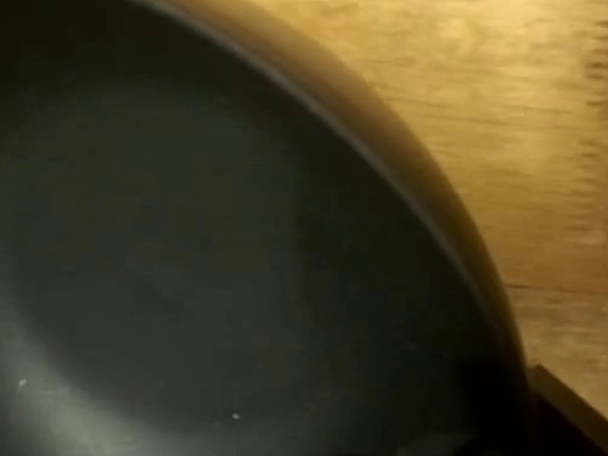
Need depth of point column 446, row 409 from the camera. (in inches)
approximately 6.7 inches
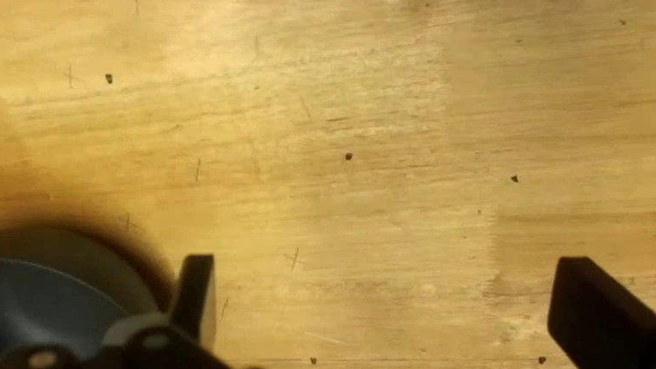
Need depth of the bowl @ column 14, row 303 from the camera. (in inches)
approximately 16.8 inches
